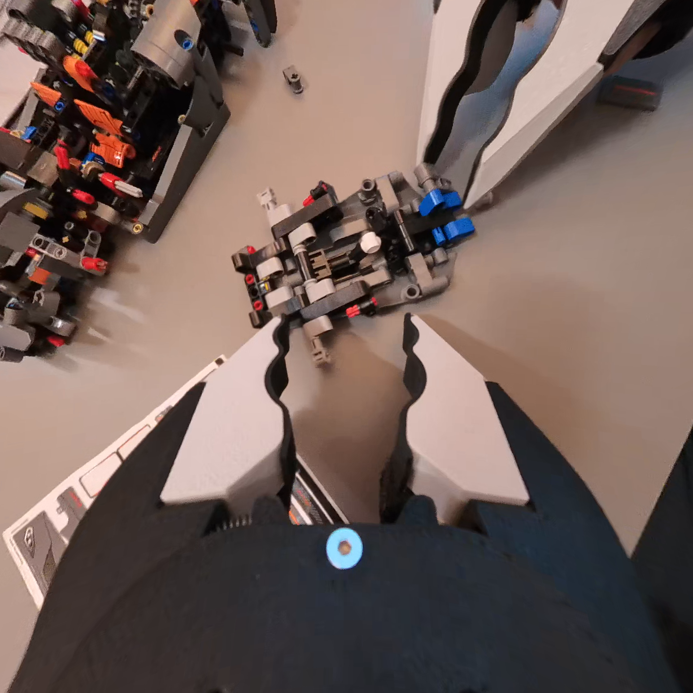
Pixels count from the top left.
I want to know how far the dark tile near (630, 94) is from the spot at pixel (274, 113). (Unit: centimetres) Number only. 21.3
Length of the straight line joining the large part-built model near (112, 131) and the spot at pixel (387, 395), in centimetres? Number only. 22.1
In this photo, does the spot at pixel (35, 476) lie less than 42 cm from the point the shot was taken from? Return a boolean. True
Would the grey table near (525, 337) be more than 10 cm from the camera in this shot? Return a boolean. True
